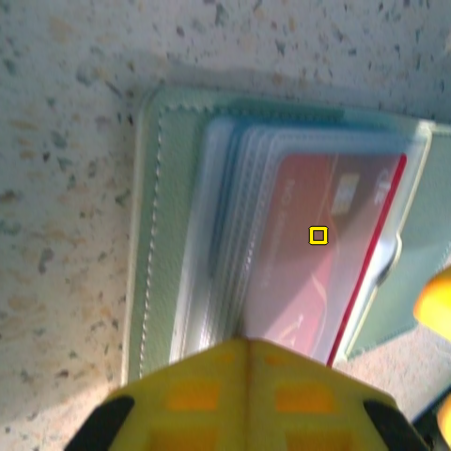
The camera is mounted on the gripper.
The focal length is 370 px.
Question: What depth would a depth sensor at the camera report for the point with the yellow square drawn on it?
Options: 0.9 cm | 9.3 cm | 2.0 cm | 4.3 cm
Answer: 9.3 cm

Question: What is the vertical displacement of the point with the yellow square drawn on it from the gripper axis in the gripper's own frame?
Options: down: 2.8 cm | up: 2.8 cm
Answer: up: 2.8 cm

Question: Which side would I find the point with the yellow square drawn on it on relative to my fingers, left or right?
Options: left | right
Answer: right

